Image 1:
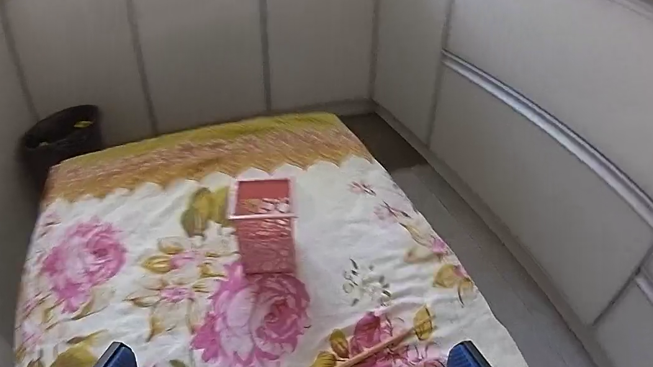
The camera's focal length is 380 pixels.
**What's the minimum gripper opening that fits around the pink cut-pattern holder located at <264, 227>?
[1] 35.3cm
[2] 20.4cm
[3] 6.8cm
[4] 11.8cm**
[3]

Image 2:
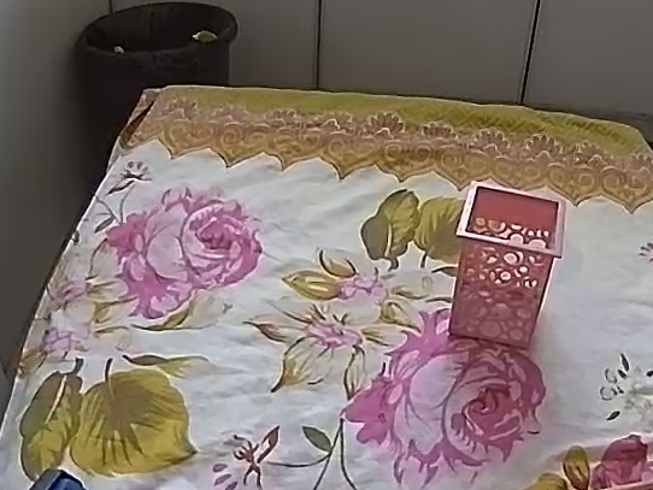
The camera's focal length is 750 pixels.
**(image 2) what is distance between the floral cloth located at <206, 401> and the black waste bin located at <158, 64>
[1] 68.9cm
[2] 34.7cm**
[1]

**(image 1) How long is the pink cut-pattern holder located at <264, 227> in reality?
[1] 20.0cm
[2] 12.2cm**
[2]

